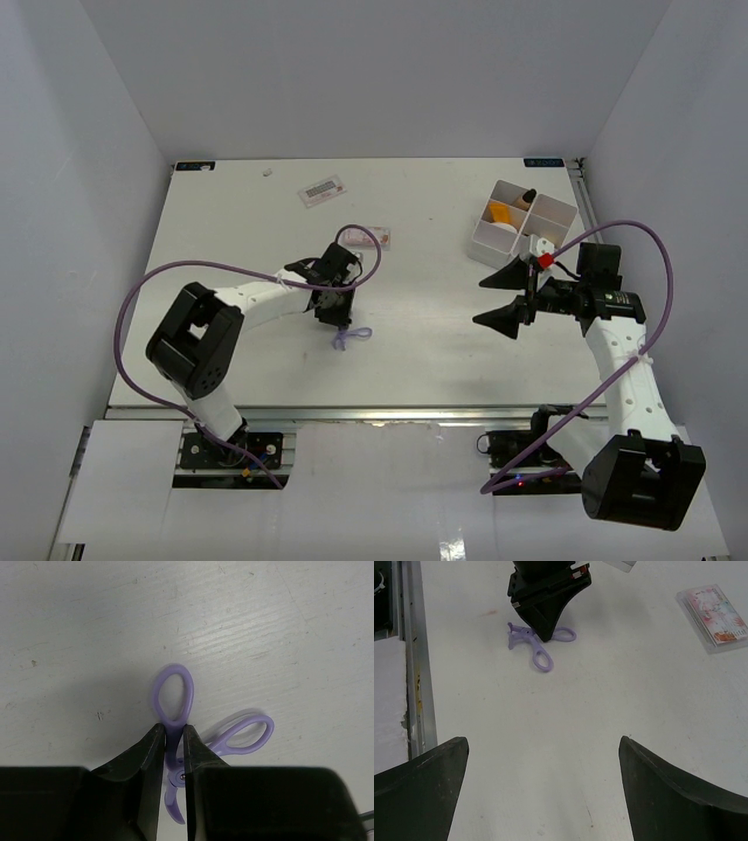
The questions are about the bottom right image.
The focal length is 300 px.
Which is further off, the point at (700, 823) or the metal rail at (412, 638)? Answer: The metal rail at (412, 638)
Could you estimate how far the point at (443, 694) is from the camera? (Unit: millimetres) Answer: 417 mm
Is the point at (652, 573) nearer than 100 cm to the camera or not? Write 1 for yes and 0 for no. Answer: 1
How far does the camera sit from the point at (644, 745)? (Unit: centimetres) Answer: 36.0 cm
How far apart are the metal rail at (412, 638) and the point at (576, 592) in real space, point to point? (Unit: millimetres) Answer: 278 mm
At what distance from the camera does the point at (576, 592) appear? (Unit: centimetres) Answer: 37.0 cm
